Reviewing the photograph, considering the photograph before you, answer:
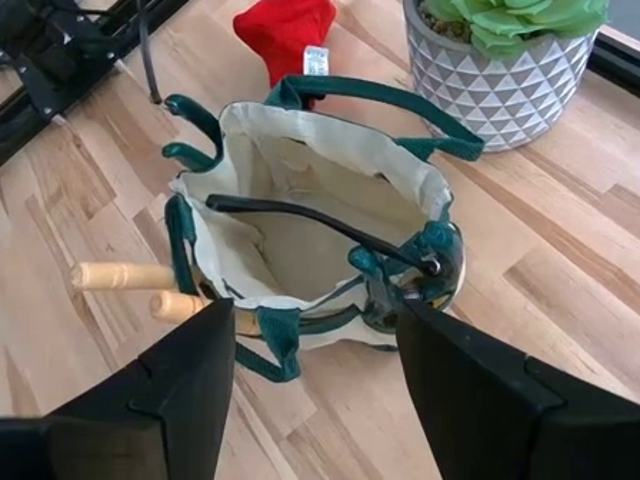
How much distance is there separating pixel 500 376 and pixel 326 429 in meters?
0.32

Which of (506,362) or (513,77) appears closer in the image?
(506,362)

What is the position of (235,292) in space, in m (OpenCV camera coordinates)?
(-0.052, 0.032, 0.279)

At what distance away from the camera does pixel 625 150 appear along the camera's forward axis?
385 mm

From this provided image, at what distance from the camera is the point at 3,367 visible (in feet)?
1.51

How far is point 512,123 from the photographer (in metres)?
0.37

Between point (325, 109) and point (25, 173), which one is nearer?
point (325, 109)

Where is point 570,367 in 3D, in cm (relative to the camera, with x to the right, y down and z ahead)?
(17.6, 9.0, 34.1)

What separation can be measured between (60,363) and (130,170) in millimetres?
220

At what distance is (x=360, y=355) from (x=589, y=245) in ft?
0.63

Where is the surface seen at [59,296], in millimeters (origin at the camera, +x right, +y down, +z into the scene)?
(-282, 61, 477)

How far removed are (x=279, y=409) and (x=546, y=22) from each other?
327 millimetres

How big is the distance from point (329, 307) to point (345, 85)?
15.8 cm

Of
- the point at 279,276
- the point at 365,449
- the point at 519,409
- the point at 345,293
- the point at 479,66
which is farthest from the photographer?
the point at 279,276

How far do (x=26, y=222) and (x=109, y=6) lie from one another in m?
0.33

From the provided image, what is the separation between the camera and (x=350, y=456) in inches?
13.94

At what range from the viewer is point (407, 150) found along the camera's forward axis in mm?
277

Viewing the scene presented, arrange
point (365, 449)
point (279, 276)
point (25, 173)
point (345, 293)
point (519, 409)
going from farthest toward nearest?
point (25, 173) > point (279, 276) > point (365, 449) > point (345, 293) > point (519, 409)

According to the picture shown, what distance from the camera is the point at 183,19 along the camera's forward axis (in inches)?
22.98

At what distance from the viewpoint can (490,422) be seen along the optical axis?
71 millimetres

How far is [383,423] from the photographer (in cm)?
35.7

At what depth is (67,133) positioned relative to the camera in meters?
0.56

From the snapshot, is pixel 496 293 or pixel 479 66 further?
pixel 496 293
